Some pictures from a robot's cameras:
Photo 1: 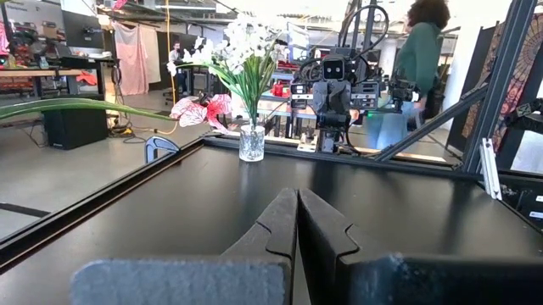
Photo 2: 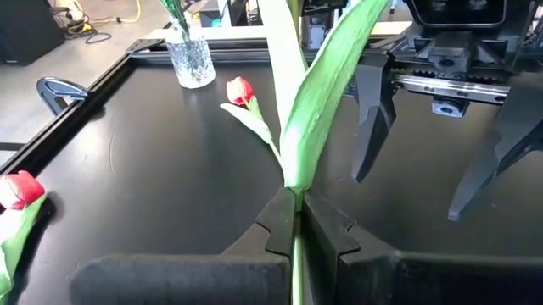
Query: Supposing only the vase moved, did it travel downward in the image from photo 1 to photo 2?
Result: no
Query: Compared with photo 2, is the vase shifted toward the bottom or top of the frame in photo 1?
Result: bottom
